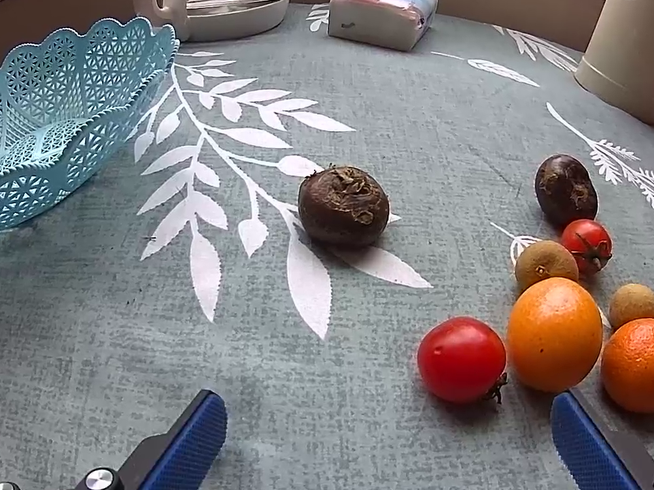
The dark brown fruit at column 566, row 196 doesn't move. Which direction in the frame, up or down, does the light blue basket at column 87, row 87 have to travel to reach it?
down
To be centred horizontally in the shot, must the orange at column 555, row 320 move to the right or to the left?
left
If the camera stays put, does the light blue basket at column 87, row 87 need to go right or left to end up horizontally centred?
right
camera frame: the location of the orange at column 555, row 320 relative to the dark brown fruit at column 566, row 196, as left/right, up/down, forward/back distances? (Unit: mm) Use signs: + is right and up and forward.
[-39, -59, -70]
